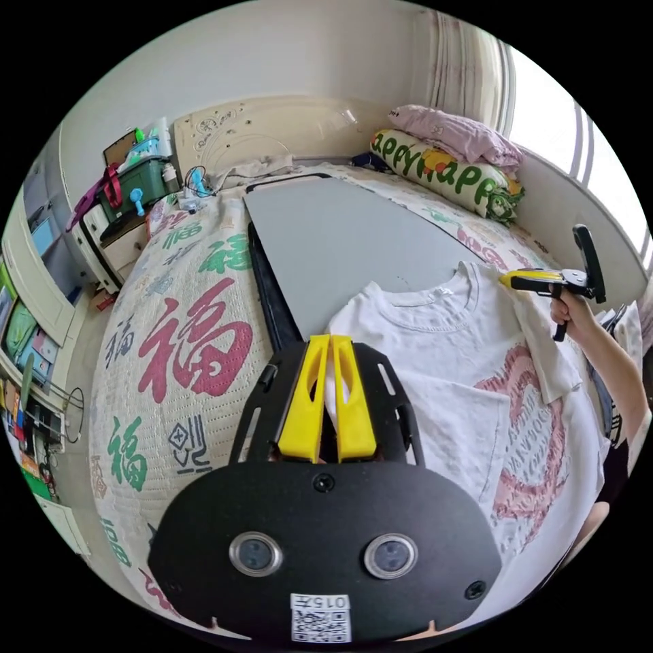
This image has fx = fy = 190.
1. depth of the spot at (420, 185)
129.9 centimetres, roughly.
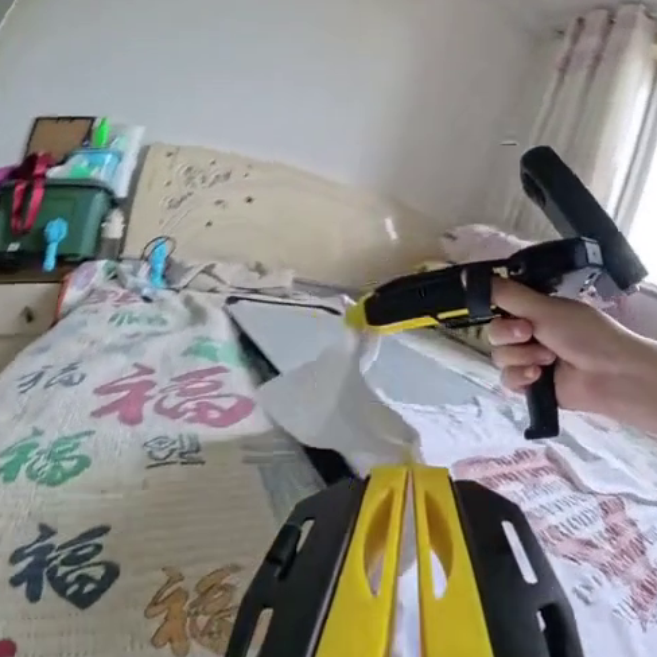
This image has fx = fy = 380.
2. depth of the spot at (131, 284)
175.8 centimetres, roughly.
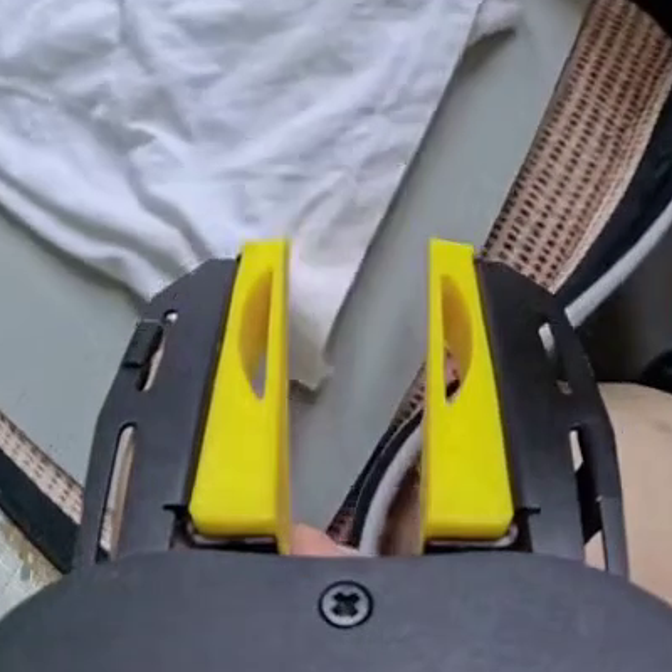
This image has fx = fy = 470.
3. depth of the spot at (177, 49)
31.5 centimetres, roughly.
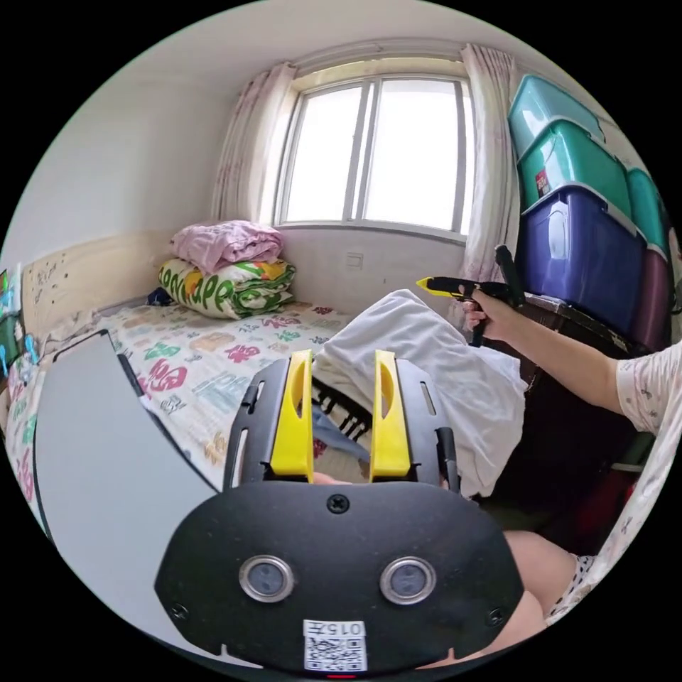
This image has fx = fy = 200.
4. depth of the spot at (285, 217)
218.1 centimetres, roughly.
